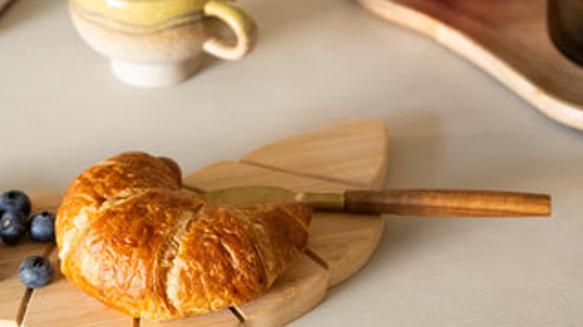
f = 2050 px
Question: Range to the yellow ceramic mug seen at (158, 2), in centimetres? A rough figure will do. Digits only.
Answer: 122

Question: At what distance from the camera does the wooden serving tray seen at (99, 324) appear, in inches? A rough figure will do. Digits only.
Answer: 43

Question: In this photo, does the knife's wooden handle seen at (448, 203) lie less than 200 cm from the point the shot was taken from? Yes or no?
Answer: Yes

